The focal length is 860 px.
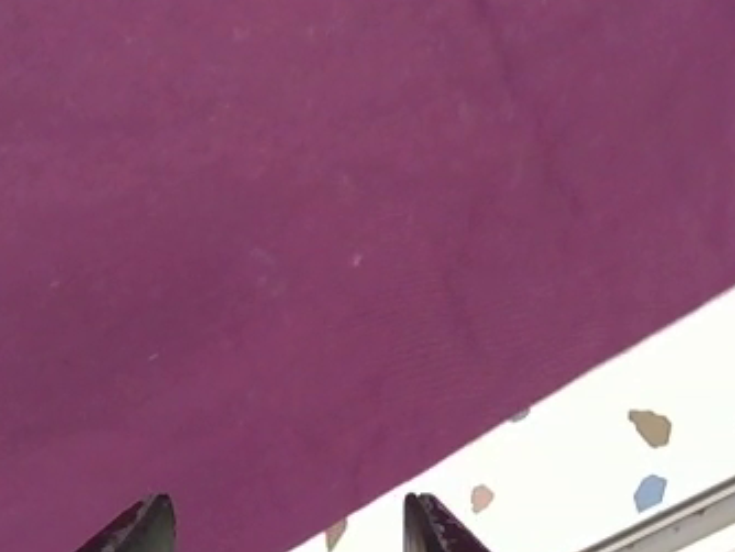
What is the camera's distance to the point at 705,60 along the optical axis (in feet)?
0.88

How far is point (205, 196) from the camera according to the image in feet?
0.83

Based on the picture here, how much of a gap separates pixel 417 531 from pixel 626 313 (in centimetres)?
17.9

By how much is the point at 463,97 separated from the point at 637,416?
12.4cm

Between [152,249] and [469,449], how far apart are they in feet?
0.40

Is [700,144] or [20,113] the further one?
[700,144]

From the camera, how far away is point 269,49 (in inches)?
9.78

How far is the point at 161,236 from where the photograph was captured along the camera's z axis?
0.26 m

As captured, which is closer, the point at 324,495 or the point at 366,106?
the point at 366,106

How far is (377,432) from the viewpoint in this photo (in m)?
0.28

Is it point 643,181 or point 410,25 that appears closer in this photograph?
point 410,25

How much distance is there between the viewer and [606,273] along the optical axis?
10.95 inches

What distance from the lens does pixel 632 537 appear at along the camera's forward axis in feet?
1.00

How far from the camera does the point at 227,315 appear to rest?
26.3 centimetres

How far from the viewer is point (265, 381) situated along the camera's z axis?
269mm

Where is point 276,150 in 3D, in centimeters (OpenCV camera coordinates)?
(-2.7, -3.6, 25.4)

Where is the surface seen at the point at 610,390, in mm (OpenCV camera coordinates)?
(82, 39, 289)

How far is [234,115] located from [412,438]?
11.7cm

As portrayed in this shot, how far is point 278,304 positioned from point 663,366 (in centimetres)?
13.1

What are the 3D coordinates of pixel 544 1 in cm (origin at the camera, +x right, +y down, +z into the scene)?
(5.1, -7.9, 25.7)

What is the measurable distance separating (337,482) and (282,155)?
0.353ft
